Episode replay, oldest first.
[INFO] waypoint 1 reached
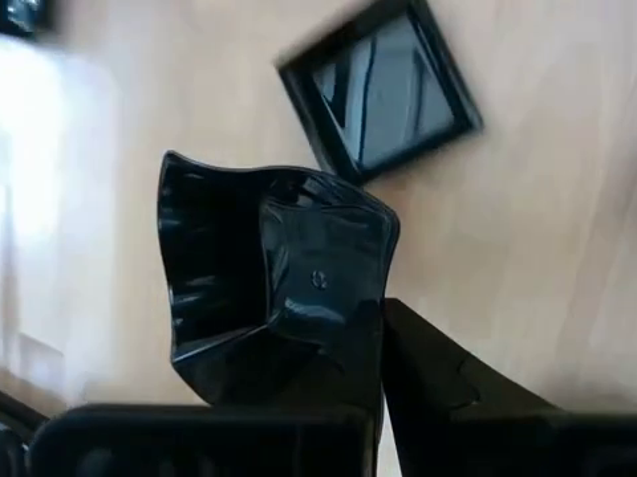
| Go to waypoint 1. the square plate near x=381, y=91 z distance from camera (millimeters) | 166 |
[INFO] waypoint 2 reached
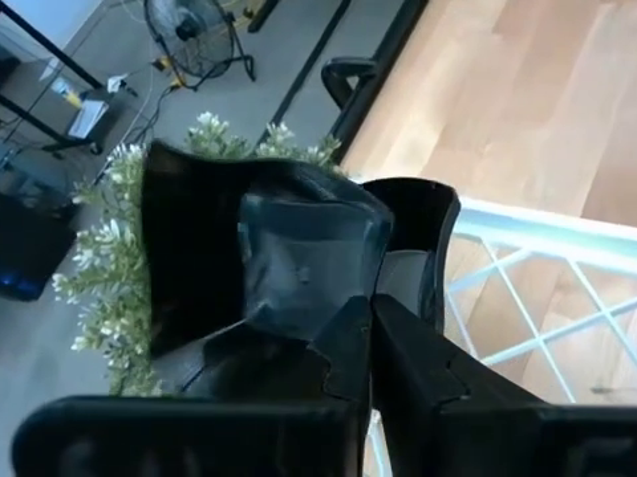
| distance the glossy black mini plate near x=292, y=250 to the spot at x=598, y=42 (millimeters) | 404 |
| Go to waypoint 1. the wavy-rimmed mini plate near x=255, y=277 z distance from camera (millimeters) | 132 |
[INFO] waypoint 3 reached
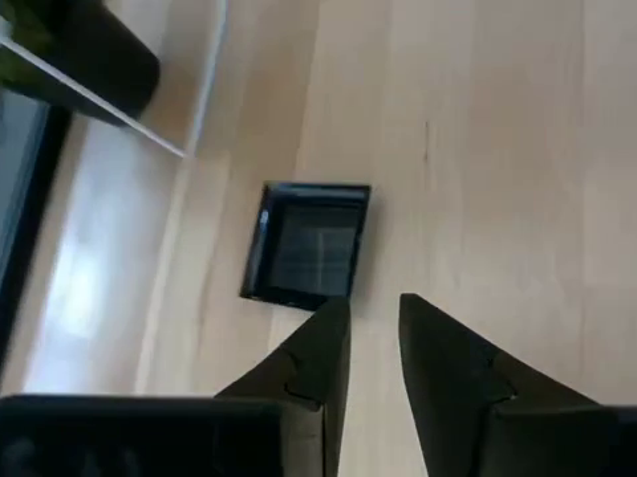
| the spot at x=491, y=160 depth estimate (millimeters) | 193 |
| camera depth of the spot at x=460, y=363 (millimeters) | 69 |
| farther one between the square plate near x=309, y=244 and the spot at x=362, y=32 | spot at x=362, y=32 |
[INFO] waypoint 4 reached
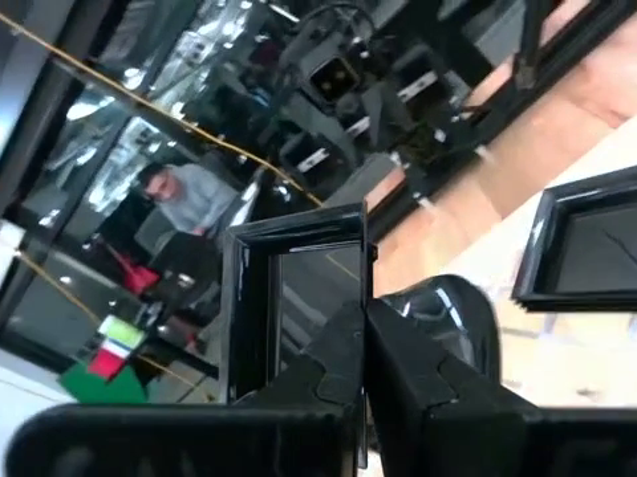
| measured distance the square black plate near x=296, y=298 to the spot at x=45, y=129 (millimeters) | 3619 |
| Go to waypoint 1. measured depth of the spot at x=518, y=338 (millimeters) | 167 |
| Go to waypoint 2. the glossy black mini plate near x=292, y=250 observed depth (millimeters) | 133 |
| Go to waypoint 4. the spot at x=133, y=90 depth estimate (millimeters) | 2844 |
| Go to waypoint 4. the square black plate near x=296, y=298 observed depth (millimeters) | 126 |
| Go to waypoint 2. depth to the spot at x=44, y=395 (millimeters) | 2004 |
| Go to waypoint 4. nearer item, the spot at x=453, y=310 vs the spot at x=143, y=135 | spot at x=453, y=310 |
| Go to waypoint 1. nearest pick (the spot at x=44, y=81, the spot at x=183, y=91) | spot at x=183, y=91 |
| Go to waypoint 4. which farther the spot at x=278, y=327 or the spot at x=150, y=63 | spot at x=150, y=63 |
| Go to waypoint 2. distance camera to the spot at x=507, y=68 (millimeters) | 422 |
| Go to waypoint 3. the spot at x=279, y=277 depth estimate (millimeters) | 217 |
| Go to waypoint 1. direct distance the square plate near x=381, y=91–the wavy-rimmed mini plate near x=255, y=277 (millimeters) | 88 |
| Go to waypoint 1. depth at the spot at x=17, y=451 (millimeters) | 312 |
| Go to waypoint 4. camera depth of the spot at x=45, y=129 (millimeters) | 3074 |
